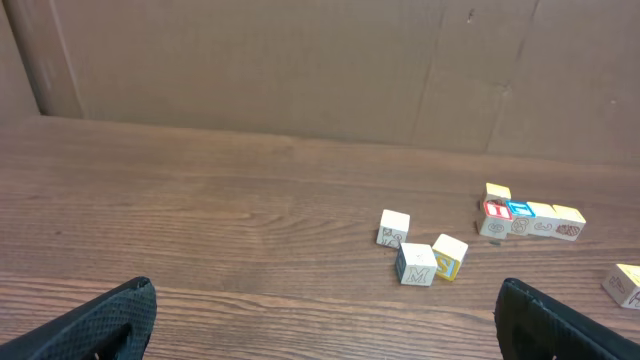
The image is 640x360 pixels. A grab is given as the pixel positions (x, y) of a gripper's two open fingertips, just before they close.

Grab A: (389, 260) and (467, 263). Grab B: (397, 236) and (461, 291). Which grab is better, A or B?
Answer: A

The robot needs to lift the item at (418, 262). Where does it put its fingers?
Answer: [[392, 274], [469, 263]]

